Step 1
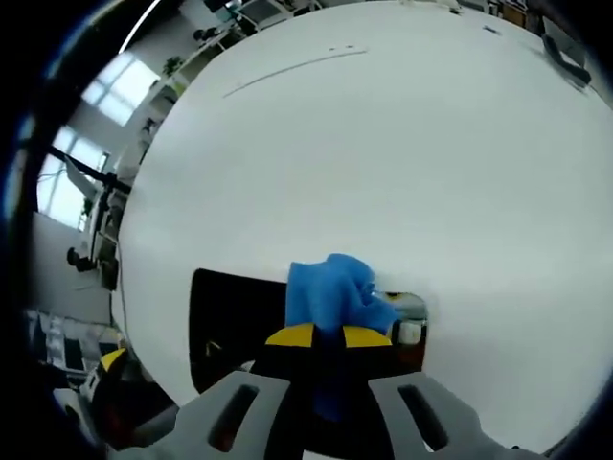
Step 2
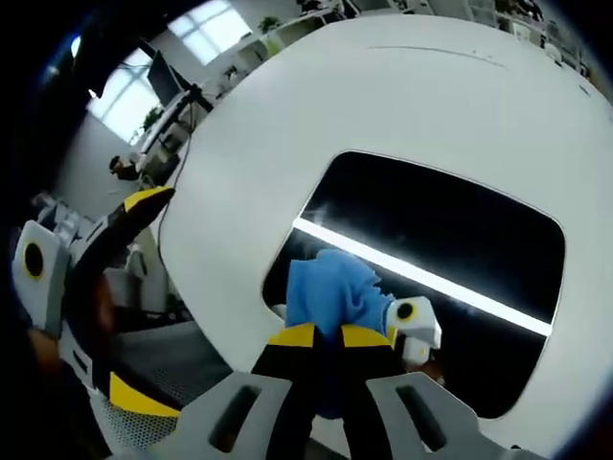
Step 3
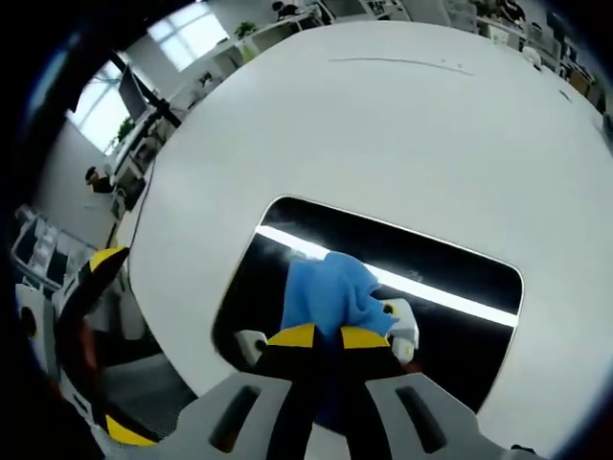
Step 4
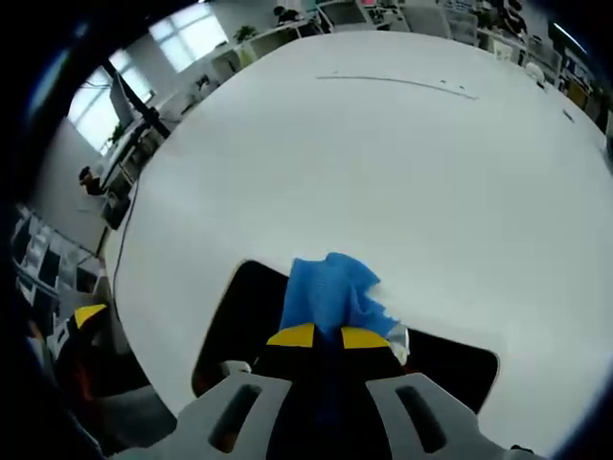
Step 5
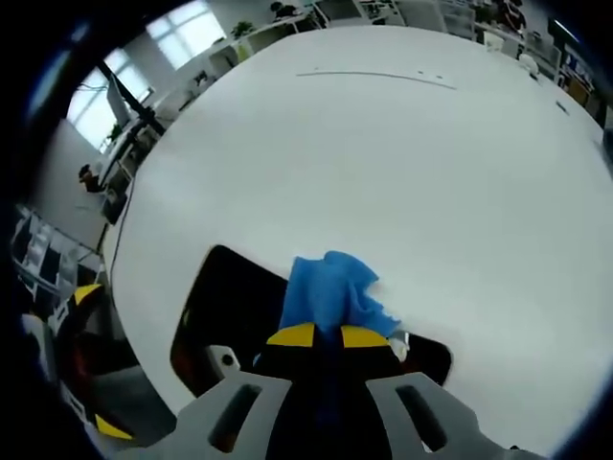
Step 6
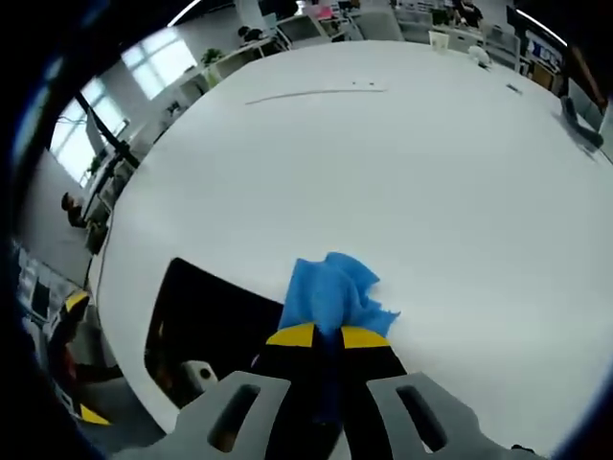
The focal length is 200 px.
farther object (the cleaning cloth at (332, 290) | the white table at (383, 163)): white table
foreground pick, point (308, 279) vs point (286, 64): point (308, 279)
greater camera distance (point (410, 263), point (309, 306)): point (410, 263)
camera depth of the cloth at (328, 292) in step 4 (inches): 4.3
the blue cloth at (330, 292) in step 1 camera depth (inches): 4.3
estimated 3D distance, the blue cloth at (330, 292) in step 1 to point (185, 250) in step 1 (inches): 8.4
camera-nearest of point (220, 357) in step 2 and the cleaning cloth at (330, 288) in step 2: cleaning cloth at (330, 288) in step 2
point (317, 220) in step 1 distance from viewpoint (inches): 6.4
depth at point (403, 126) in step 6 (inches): 8.3
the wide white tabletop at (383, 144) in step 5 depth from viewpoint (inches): 7.3
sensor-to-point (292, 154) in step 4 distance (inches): 8.6
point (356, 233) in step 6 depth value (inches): 6.4
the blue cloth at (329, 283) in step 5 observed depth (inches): 4.3
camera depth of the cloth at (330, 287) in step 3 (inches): 4.3
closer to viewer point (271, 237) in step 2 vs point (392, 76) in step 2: point (271, 237) in step 2
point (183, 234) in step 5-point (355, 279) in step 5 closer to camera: point (355, 279) in step 5
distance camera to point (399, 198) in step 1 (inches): 5.6
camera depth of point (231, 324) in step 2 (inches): 6.7
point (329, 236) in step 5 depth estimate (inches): 6.4
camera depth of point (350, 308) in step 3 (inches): 4.2
